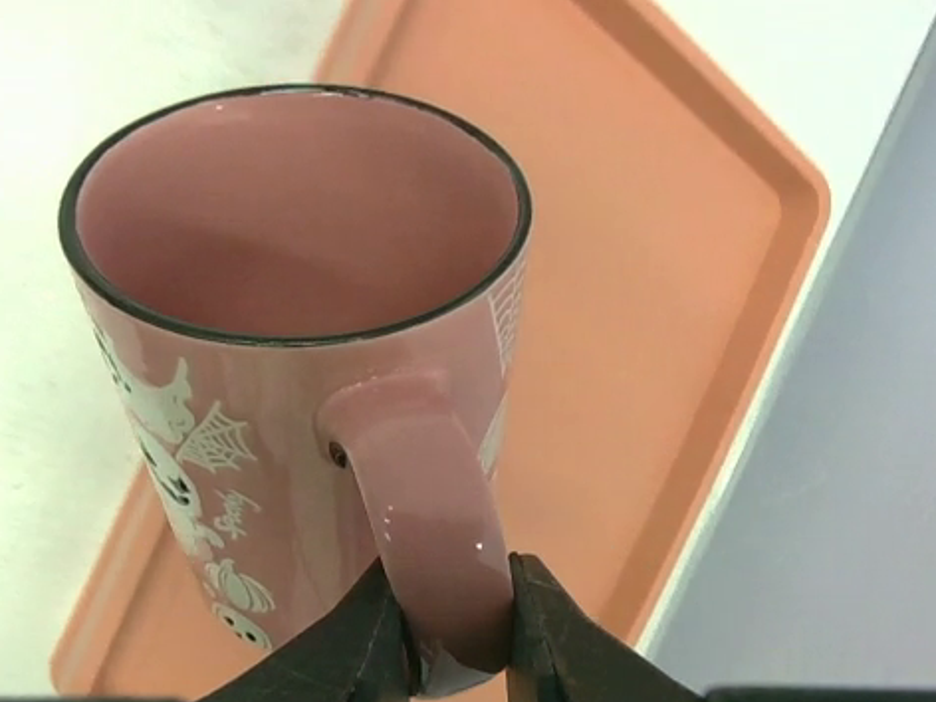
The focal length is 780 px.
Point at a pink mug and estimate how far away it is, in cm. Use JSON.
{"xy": [296, 256], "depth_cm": 18.8}
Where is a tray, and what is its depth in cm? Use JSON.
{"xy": [681, 215], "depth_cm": 35.2}
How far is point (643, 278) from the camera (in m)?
0.351
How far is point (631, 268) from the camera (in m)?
0.348
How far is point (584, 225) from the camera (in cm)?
33.3
